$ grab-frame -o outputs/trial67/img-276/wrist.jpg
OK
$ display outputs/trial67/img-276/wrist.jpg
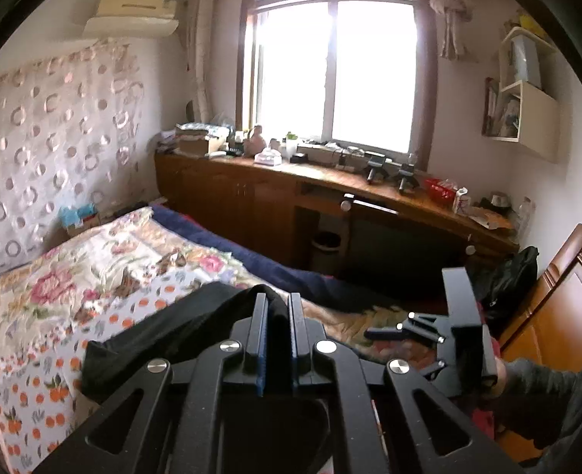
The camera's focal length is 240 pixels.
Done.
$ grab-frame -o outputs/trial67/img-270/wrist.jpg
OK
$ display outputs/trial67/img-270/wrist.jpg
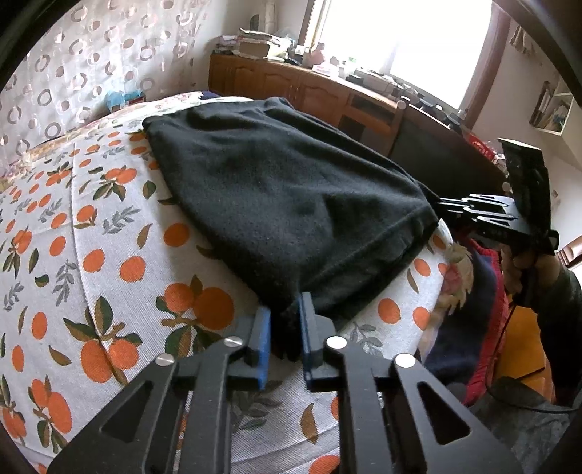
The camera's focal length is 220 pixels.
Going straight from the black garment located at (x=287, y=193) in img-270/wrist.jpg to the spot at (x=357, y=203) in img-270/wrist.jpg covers 0.06 m.
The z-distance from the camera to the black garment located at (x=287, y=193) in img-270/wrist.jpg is 0.17 m.
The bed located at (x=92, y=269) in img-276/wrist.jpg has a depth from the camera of 0.75 m.
